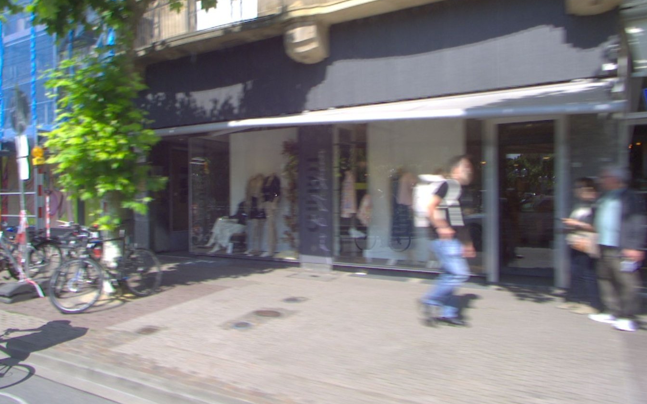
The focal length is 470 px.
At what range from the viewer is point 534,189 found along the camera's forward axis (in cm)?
1349

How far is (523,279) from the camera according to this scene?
25.2 ft

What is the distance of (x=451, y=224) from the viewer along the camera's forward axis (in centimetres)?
504

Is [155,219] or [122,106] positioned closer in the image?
[122,106]

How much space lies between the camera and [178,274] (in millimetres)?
8263

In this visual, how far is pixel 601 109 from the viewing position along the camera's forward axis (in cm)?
496

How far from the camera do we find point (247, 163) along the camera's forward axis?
33.6ft

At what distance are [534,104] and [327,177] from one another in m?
3.68

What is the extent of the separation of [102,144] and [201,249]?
20.0ft

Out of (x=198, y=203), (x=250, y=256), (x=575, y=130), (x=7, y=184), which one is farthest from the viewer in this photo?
(x=7, y=184)

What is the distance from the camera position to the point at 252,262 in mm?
9215

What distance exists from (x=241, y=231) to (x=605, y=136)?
6.56m

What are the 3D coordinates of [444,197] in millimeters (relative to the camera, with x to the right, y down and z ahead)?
(1242, -44, 5016)

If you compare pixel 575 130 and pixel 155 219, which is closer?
pixel 575 130

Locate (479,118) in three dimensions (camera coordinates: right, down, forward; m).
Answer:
(1.74, -0.90, 5.48)

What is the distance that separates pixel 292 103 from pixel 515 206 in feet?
22.4

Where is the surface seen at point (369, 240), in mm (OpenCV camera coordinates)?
(844, 689, 8979)

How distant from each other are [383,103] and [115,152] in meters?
4.28

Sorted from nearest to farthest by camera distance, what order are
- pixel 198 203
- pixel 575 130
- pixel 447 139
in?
pixel 575 130 → pixel 447 139 → pixel 198 203

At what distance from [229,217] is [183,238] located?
2.24 m

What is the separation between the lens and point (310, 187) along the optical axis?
337 inches

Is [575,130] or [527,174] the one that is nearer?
[575,130]

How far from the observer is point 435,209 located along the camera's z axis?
510 cm
